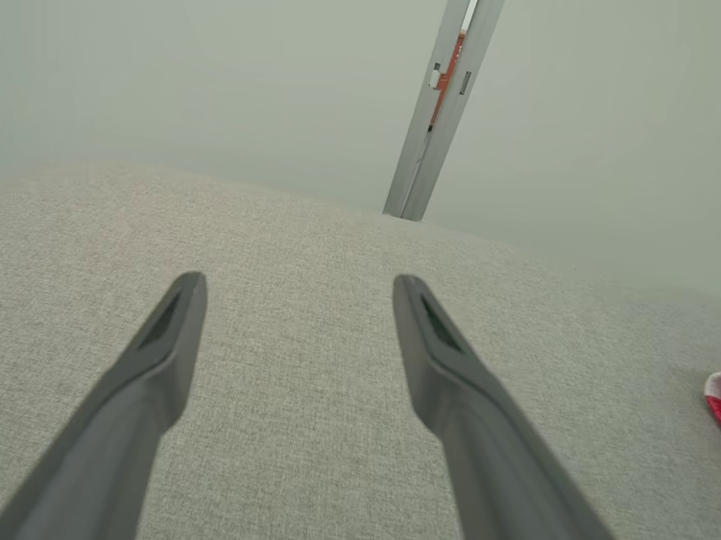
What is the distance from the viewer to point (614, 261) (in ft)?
3.05

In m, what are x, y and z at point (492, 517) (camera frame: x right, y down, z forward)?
(0.017, 0.032, 0.064)

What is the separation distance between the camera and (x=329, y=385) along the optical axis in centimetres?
26.6

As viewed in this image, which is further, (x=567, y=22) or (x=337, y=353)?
(x=567, y=22)

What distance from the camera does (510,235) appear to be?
35.16 inches

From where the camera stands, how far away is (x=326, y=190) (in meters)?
0.82

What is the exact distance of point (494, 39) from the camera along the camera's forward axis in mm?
729

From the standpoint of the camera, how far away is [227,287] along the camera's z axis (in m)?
0.31

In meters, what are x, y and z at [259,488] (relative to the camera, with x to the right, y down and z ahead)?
(-0.045, 0.099, 0.206)

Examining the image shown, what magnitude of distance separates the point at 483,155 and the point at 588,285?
15.68 inches

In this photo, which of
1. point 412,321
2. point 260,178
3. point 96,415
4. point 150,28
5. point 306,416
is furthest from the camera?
point 260,178

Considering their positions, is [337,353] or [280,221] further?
[280,221]

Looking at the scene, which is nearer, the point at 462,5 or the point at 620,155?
the point at 462,5

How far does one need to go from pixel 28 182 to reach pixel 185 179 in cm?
14.8

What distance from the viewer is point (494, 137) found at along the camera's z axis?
804 millimetres

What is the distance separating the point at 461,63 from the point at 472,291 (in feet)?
1.58

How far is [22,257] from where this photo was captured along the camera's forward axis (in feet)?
0.94

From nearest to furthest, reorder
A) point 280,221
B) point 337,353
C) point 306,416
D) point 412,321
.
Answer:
point 412,321, point 306,416, point 337,353, point 280,221

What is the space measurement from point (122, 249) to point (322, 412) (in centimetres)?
19.1

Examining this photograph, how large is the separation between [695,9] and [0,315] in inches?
36.68

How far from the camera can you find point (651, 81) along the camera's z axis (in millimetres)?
774

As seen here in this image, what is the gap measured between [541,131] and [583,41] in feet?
0.45

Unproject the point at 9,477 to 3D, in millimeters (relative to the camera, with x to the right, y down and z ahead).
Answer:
(-147, 89, 175)
